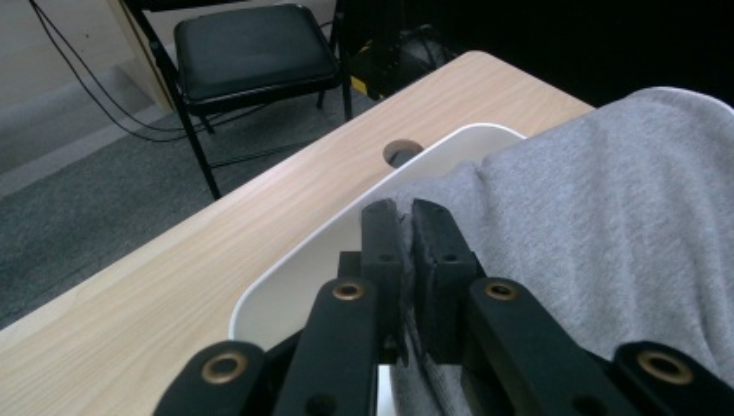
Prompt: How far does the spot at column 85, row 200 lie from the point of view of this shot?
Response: Around 119.6 cm.

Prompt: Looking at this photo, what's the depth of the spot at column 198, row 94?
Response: 87.5 cm from the camera.

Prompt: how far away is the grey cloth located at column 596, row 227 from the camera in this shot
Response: That's 16.3 cm.

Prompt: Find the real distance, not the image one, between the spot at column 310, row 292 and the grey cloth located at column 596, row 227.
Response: ~19.2 cm

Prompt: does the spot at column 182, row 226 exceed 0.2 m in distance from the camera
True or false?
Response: True.

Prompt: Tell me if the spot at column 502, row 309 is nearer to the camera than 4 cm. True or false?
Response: False.

